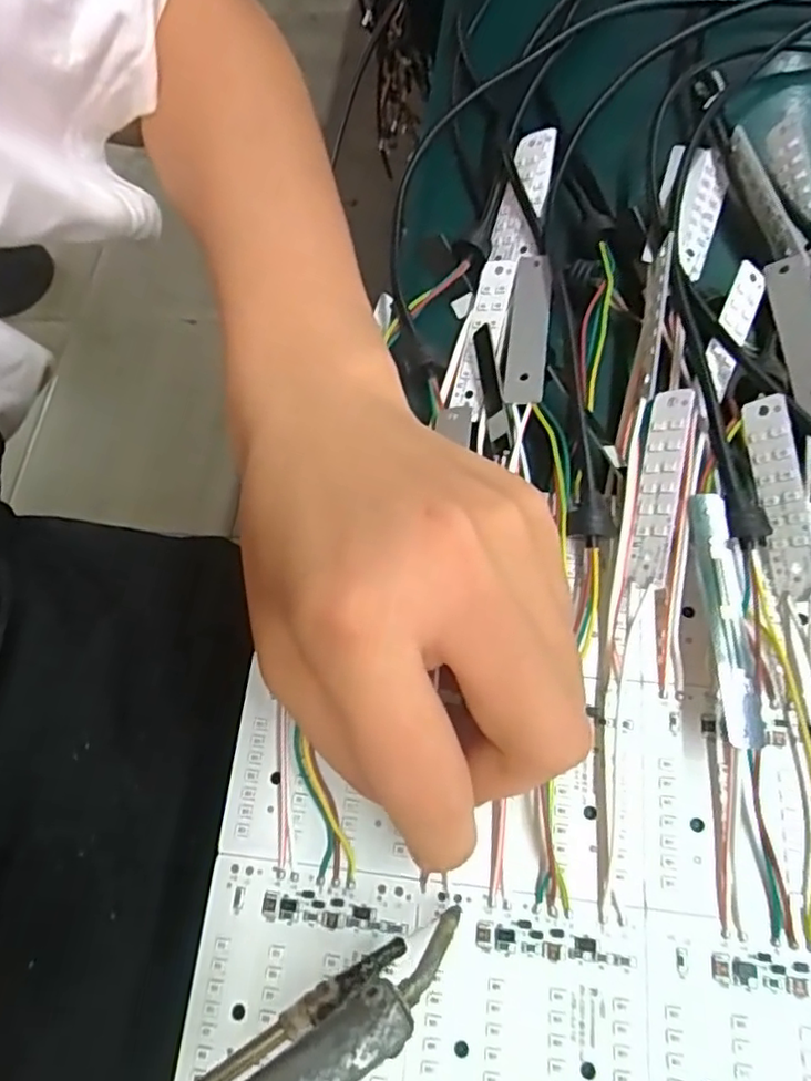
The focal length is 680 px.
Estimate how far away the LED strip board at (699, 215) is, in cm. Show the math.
Opposite edges: (715, 153), (686, 276)
Physical size ~ 4.5 cm
Apparent size = sqrt((715 - 686)**2 + (276 - 153)**2) = 126 px
Depth = focal length * physical size / apparent size = 680 * 4.5 / 126 = 24.3 cm
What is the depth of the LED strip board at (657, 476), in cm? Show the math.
Opposite edges: (676, 389), (642, 588)
Physical size ~ 5.8 cm
Apparent size = sqrt((676 - 642)**2 + (588 - 389)**2) = 202 px
Depth = focal length * physical size / apparent size = 680 * 5.8 / 202 = 19.5 cm
